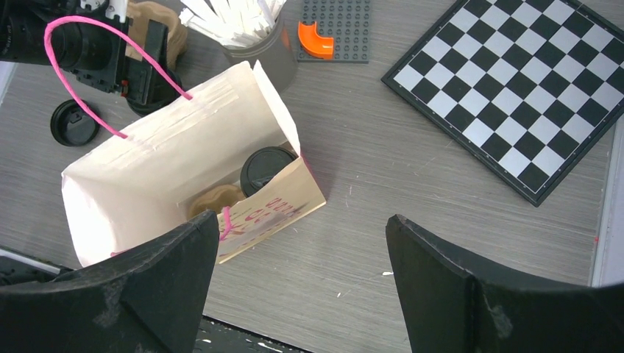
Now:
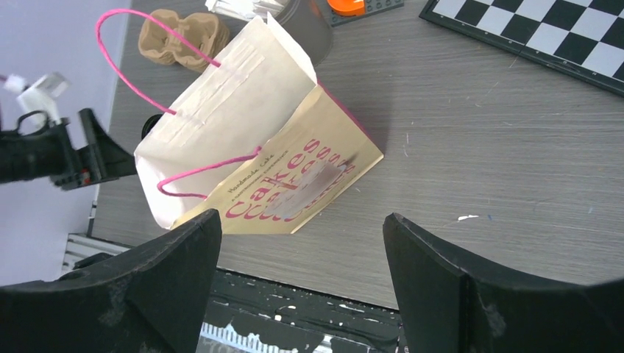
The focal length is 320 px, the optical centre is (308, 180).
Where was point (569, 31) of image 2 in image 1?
[494, 132]
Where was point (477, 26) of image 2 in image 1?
[428, 104]
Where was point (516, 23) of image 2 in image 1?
[457, 111]
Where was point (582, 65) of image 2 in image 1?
[498, 162]
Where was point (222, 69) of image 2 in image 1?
[193, 102]
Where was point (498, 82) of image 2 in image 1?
[435, 158]
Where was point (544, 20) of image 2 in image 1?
[478, 117]
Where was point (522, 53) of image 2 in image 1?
[458, 139]
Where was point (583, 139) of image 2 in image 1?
[489, 222]
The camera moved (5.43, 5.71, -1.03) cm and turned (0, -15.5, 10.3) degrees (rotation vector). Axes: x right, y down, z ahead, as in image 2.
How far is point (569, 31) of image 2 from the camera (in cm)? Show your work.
In image 1: (494, 132)
Lens distortion: small
With the camera's turn undone = (494, 132) rotated by (0, 15.5, -10.3) degrees = (619, 72)
Parallax in x = 619 - 569 = 50 px
Pixels from centre = 619 - 308 = 311 px
Depth = (focal length * move right - pixels from centre * move ahead) / parallax = (320 * 5.43 - 311 * (-1.03)) / 50 = (1737.6 - (-320.33)) / 50 = 2057.93 / 50 = 41.2 cm
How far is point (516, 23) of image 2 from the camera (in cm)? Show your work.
In image 1: (457, 111)
Lens distortion: small
With the camera's turn undone = (457, 111) rotated by (0, 15.5, -10.3) degrees = (561, 59)
Parallax in x = 561 - 516 = 45 px
Pixels from centre = 561 - 308 = 253 px
Depth = (focal length * move right - pixels from centre * move ahead) / parallax = (320 * 5.43 - 253 * (-1.03)) / 45 = (1737.6 - (-260.59)) / 45 = 1998.19 / 45 = 44.4 cm
